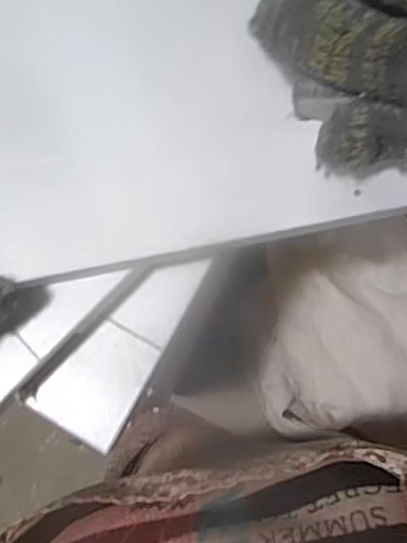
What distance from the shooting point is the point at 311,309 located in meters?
0.374

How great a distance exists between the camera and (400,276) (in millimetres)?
373

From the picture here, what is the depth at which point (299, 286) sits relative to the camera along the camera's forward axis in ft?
1.251

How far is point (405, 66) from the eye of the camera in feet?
0.472

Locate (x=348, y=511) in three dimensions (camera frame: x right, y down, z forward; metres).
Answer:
(0.056, 0.088, 0.228)

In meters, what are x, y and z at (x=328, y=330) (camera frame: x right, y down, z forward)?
(0.083, 0.034, 0.370)

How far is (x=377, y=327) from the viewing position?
36.4 cm

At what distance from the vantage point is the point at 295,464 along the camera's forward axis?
0.262 m

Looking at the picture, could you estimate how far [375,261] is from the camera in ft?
1.253

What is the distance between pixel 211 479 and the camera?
27.3cm

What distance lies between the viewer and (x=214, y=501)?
262 millimetres
